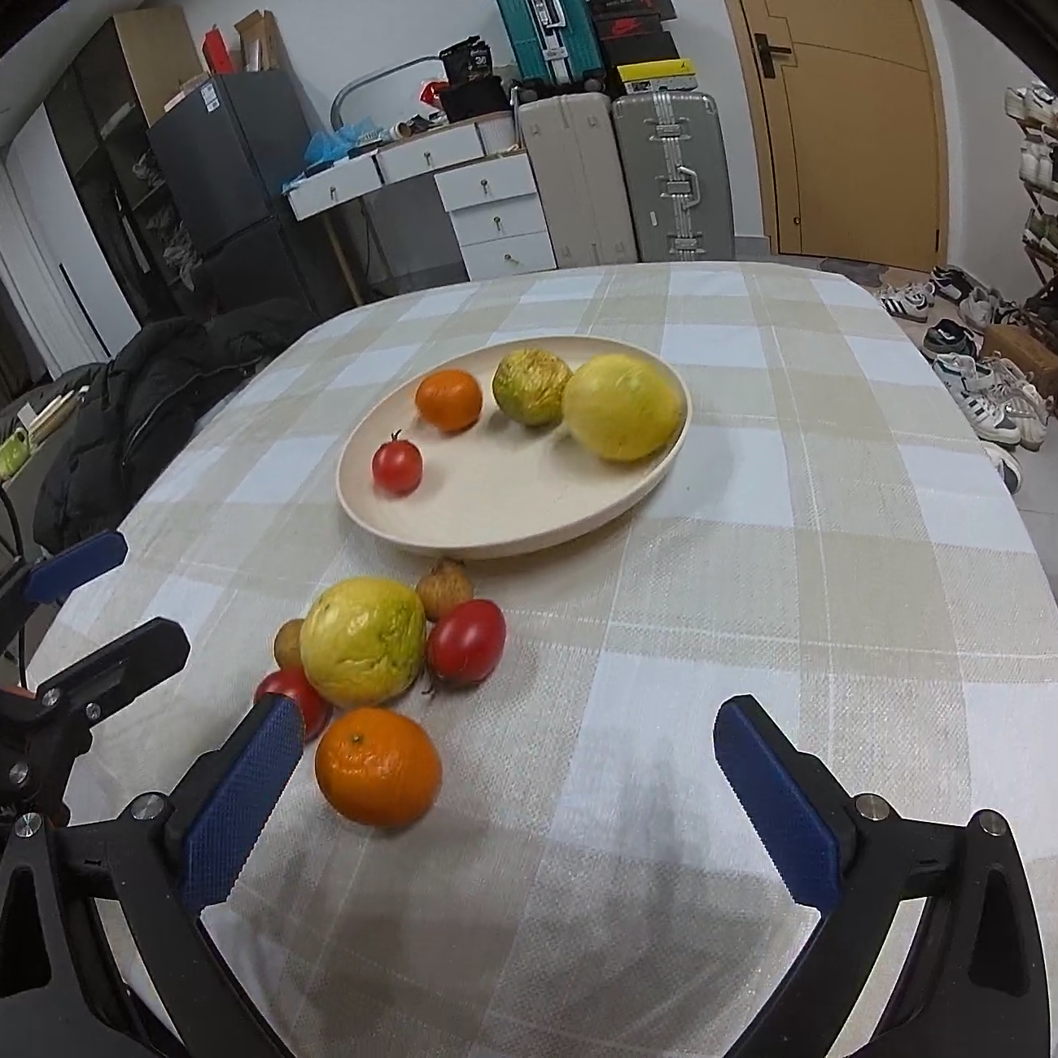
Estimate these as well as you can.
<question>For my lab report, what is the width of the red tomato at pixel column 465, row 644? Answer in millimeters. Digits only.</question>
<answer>27</answer>
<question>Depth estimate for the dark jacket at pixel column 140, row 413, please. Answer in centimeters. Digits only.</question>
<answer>63.3</answer>
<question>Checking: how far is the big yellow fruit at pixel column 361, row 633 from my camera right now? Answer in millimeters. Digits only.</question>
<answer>169</answer>
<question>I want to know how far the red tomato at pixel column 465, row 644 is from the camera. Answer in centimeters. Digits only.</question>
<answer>18.0</answer>
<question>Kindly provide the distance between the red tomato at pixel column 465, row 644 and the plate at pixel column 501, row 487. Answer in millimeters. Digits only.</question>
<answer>108</answer>
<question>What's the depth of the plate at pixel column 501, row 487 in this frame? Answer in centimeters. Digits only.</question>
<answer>26.1</answer>
